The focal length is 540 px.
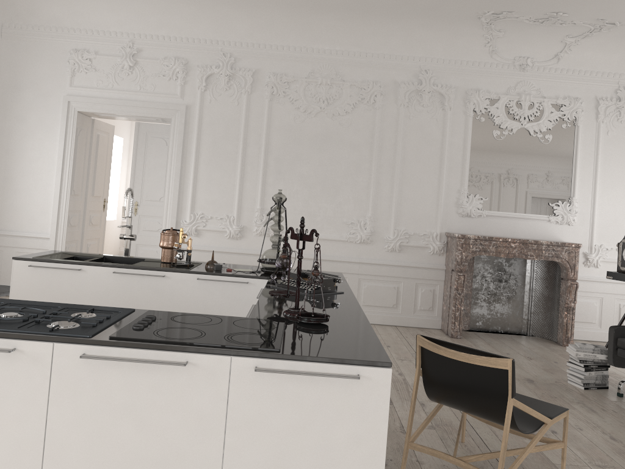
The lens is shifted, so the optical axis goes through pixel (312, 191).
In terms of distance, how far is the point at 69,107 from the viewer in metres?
6.89

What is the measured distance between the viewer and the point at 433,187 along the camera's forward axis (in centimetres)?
694

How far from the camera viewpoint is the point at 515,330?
7008mm

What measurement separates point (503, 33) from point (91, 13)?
17.0ft

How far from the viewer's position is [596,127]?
6.99m

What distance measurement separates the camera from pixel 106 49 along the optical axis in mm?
6937

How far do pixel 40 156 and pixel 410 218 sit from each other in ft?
15.7

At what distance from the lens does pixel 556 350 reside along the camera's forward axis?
6209mm

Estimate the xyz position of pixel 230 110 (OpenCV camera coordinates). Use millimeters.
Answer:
(-1055, -1034, 6934)

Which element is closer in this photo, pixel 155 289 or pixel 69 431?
pixel 69 431

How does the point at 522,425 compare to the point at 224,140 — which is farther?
the point at 224,140

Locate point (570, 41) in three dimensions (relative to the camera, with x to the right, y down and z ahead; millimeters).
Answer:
(3239, -1877, 6777)

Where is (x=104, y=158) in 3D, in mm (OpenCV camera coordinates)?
(-3019, -477, 7839)

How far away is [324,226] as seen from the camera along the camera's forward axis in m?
6.91

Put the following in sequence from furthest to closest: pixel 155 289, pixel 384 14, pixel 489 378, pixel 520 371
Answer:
pixel 384 14, pixel 520 371, pixel 155 289, pixel 489 378

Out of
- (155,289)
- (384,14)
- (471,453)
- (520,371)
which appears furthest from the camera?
(384,14)

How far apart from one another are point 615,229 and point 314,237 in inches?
153

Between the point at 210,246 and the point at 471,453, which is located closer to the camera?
the point at 471,453

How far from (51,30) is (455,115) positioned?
5304 millimetres

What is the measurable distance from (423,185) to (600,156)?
232 centimetres

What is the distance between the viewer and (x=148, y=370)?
6.29 feet

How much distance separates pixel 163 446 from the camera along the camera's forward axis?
75.2 inches

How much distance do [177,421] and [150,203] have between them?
19.2ft
